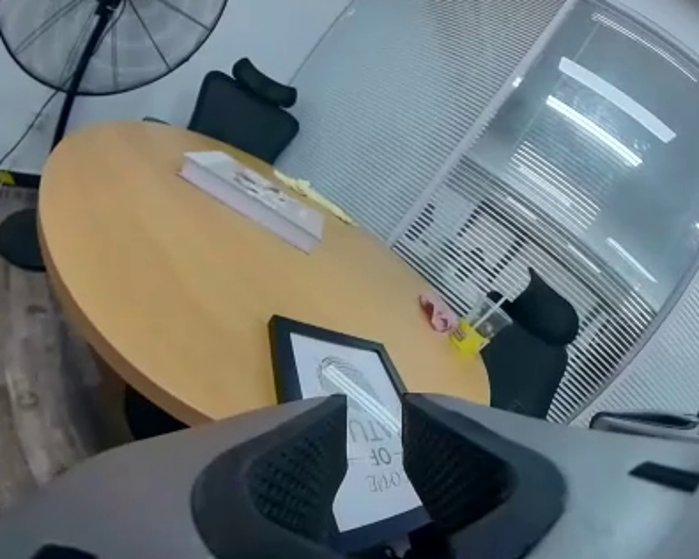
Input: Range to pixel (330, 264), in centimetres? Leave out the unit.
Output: 50.0
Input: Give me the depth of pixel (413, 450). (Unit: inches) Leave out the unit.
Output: 3.6
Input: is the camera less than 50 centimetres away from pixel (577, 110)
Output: no
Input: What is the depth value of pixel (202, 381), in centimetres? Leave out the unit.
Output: 17.2
